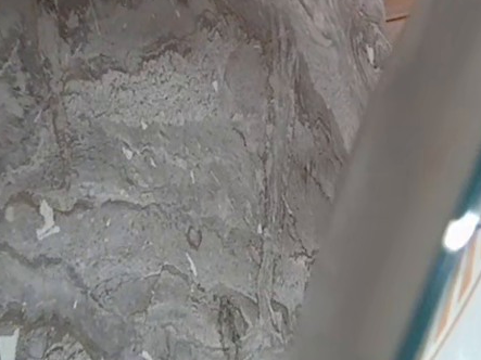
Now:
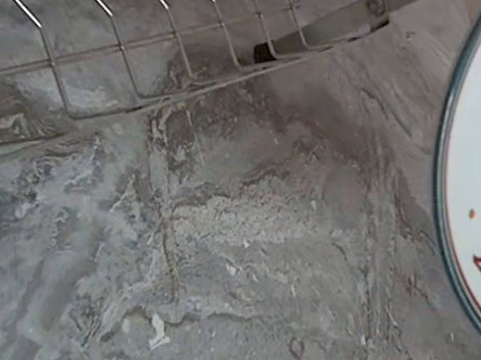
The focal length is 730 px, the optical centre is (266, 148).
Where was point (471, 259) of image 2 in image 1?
moved
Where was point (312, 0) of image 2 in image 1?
out of view
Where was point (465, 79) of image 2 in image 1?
moved
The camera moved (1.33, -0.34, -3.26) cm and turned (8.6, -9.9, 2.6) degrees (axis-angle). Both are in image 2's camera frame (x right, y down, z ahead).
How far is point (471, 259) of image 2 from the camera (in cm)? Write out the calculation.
Same point in image 1: it moved, so can't triangulate
Depth by eye ≈ 30.9 cm
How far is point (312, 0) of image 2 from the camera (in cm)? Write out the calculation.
Same point in image 1: out of view, so can't triangulate
Depth by eye ≈ 48.6 cm
